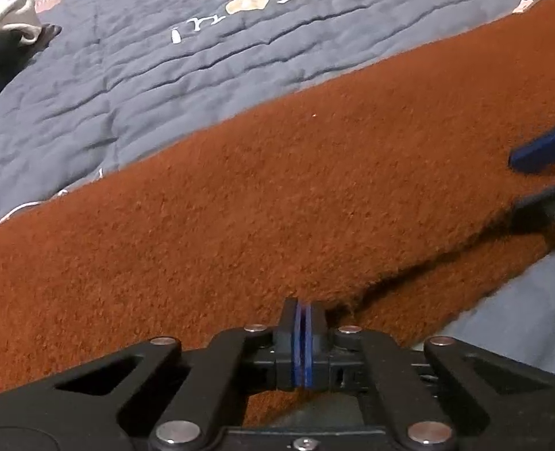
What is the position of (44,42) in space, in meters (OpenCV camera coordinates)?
(-0.416, -0.313, 0.626)

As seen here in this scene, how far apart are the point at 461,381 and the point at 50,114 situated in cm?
45.2

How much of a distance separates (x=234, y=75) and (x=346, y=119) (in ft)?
0.521

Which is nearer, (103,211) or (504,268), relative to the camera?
(504,268)

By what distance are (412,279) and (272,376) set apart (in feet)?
0.323

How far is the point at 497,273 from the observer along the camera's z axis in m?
0.176

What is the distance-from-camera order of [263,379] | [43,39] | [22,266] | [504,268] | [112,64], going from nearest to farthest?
[263,379], [504,268], [22,266], [112,64], [43,39]

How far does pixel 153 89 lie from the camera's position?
0.380 metres

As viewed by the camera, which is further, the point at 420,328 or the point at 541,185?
the point at 541,185

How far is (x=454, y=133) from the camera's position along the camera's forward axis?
0.756 feet

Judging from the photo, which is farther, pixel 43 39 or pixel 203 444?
pixel 43 39

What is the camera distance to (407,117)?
24.9cm

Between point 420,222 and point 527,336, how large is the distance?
0.072 m

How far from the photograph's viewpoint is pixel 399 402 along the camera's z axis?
0.069 metres

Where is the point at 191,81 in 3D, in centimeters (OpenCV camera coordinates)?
(-8.1, -13.2, 37.8)

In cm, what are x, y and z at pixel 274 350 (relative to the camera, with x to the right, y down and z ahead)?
(-0.1, 3.2, 10.8)

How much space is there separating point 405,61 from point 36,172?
31.4cm

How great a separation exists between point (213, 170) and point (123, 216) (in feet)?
0.194

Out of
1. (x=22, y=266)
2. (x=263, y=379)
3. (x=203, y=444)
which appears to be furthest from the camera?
(x=22, y=266)

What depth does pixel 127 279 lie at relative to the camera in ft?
0.675

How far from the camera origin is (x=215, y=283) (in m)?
0.193

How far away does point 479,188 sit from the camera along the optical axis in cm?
19.9

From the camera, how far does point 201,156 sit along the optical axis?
0.848ft
